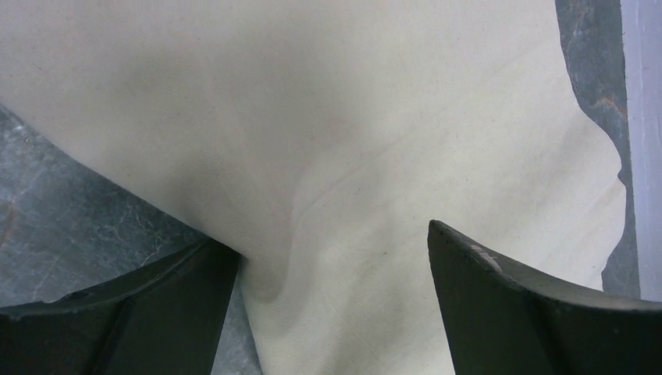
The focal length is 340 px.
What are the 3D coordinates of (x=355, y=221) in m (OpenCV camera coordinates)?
(0.010, 0.017, 0.171)

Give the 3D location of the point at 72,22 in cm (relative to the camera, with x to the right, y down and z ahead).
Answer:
(-8.5, -5.4, 10.8)

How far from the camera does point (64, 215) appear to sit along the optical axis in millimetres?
120

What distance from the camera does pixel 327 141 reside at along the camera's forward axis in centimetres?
16.0

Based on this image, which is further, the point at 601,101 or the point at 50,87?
the point at 601,101

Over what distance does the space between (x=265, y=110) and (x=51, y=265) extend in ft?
0.321

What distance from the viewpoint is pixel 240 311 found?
0.520ft

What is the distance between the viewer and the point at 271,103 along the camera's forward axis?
0.478 ft

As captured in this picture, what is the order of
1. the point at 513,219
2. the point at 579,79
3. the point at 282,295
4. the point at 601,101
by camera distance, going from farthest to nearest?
the point at 601,101 > the point at 579,79 > the point at 513,219 > the point at 282,295

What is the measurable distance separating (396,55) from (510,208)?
129 millimetres

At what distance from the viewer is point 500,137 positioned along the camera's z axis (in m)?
0.221

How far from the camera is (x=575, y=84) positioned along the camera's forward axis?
0.279 m

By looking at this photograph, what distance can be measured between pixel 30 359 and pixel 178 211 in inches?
3.43

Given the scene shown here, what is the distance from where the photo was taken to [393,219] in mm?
183

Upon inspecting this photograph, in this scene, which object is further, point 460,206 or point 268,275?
point 460,206

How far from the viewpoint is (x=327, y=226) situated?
16.4 centimetres

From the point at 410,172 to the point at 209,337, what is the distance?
12.5 cm
